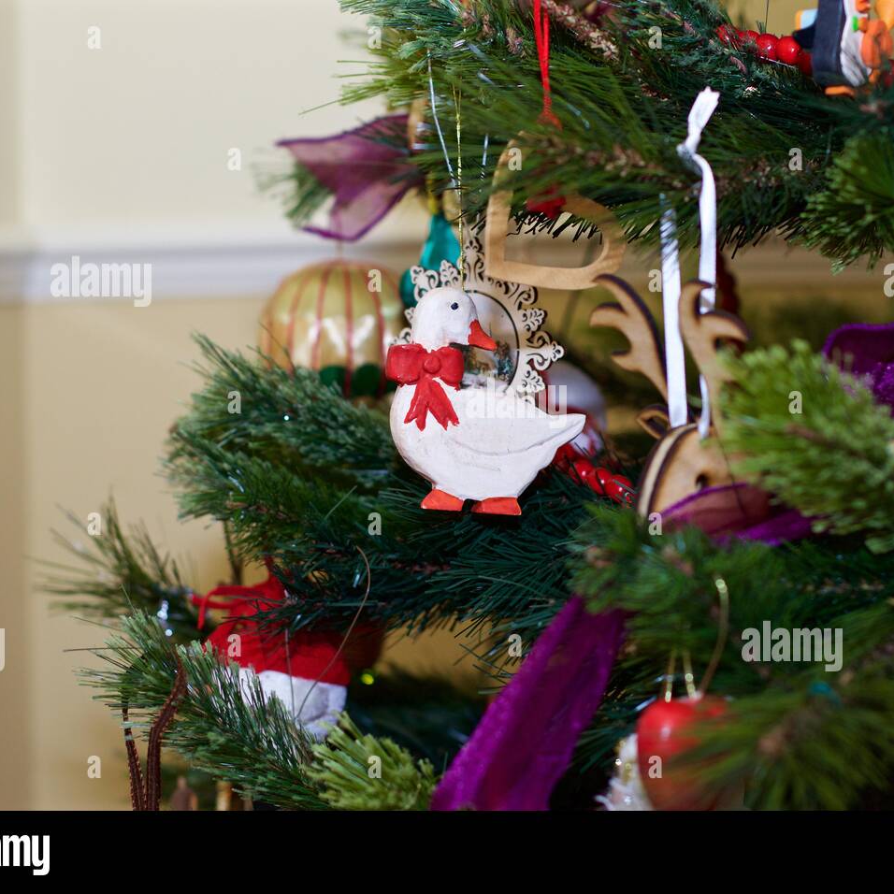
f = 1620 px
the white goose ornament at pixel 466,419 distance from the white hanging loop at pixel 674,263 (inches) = 4
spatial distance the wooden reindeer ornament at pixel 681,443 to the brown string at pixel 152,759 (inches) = 8
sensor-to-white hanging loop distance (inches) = 20
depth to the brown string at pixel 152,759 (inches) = 22
